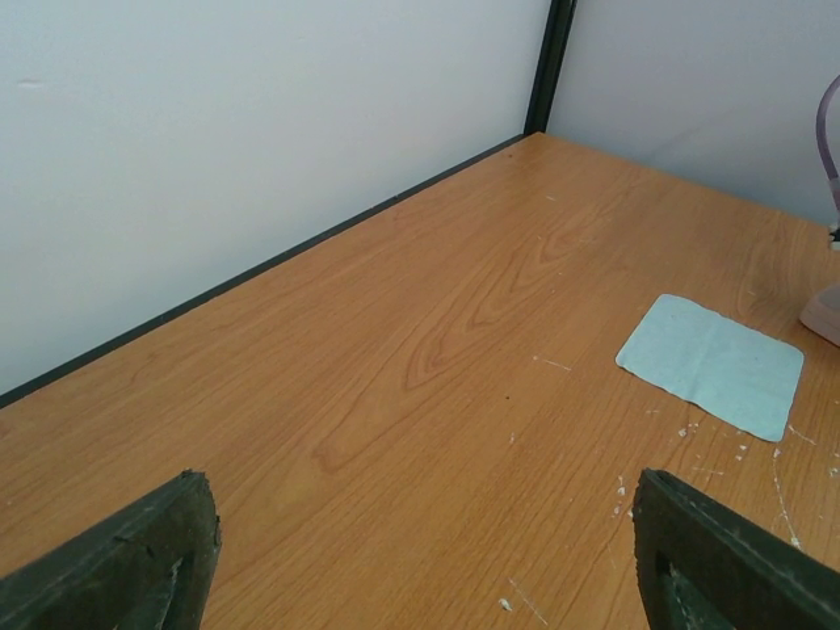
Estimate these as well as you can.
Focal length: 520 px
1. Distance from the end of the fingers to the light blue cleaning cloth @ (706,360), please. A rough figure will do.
~44 cm
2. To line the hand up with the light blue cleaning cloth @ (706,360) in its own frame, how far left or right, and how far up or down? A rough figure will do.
right: 25 cm, then down: 15 cm
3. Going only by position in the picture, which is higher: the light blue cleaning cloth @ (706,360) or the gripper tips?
the light blue cleaning cloth @ (706,360)
